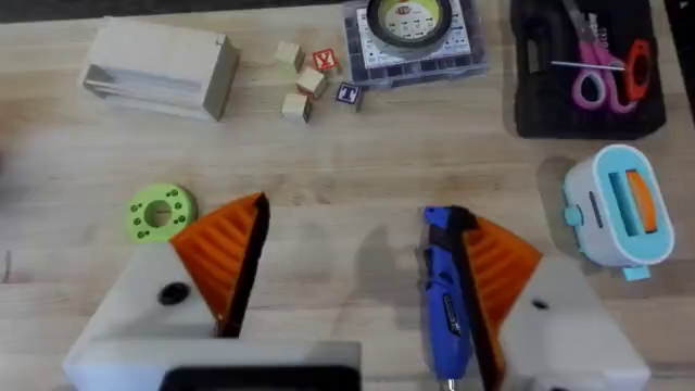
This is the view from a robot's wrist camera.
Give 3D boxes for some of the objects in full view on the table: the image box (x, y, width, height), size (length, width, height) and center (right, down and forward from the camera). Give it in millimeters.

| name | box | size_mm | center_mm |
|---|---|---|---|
| toy toaster | [564, 144, 110, 123] | [131, 75, 94] | [306, 19, 470] |
| wooden letter block | [78, 18, 161, 101] | [192, 113, 54] | [-261, -178, 569] |
| wooden letter block | [281, 93, 31, 30] | [36, 34, 33] | [-70, -119, 555] |
| wooden letter block | [296, 67, 32, 32] | [36, 35, 32] | [-50, -155, 563] |
| wooden letter block | [313, 49, 27, 27] | [32, 31, 31] | [-30, -186, 569] |
| wooden letter block | [275, 41, 30, 33] | [36, 34, 31] | [-83, -197, 574] |

